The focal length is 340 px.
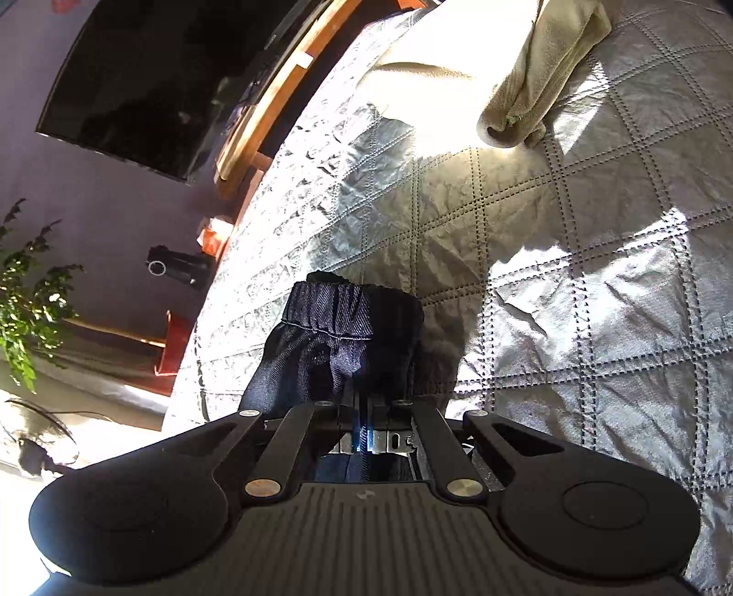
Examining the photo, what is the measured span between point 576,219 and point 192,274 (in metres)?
1.231

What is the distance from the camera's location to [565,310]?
0.135 m

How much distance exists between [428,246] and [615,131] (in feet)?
0.445

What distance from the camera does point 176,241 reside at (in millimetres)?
1149

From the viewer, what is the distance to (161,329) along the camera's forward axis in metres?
1.147

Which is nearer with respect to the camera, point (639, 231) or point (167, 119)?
point (639, 231)

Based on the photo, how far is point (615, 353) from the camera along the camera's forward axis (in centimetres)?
11.3

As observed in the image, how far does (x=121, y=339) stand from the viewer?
116.4 cm

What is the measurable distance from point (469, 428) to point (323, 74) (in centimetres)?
102.3

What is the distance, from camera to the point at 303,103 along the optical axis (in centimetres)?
84.1

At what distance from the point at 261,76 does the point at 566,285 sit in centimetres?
106.9

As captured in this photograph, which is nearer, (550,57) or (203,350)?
(550,57)

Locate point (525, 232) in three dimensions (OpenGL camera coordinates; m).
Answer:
(0.083, 0.039, -0.161)

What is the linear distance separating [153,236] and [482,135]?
1.299 metres

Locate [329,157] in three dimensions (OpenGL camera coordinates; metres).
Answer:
(-0.040, 0.167, -0.354)

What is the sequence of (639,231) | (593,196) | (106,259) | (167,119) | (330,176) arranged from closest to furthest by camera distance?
(639,231) → (593,196) → (330,176) → (167,119) → (106,259)

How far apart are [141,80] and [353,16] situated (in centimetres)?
65.2

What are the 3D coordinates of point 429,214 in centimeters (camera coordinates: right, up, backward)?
(4.3, 6.2, -21.9)

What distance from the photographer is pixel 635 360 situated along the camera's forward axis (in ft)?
0.346

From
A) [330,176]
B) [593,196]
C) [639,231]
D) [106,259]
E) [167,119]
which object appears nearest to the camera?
[639,231]

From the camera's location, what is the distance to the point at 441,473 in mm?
61

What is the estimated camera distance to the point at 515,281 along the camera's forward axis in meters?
0.159

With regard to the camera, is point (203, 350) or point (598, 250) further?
point (203, 350)
